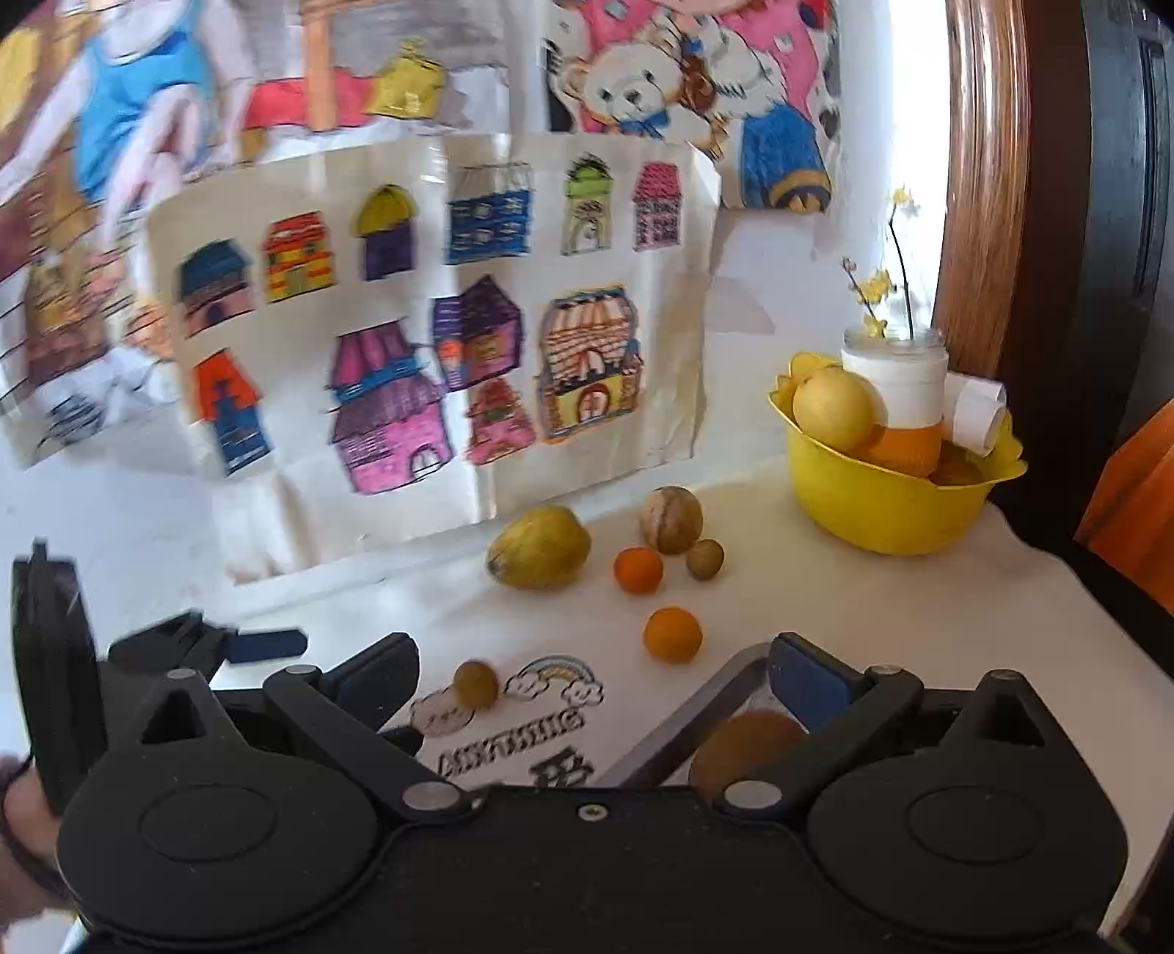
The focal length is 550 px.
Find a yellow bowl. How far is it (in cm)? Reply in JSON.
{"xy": [886, 511], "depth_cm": 34.6}
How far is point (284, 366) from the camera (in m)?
0.285
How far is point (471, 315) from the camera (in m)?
0.318
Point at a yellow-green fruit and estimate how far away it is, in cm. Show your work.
Location: (544, 548)
Endpoints: (501, 582), (579, 523)
Size in pixels = √((579 - 501)² + (582 - 523)²) = 98 px
Actual size ≈ 6.6 cm
Distance = focal length · actual size / size in pixels = 550 · 6.6 / 98 = 37.0 cm
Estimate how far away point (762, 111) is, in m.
0.320
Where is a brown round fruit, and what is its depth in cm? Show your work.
Location: (670, 514)
Endpoints: (671, 486), (671, 554)
Size in pixels = 554 - 486 = 68 px
Actual size ≈ 5.0 cm
Distance = focal length · actual size / size in pixels = 550 · 5.0 / 68 = 40.4 cm
